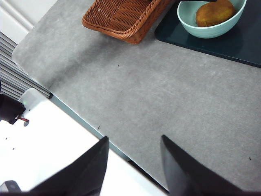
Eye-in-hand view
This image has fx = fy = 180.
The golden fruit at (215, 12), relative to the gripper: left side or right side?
right
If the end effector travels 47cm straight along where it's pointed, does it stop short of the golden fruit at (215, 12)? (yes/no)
no
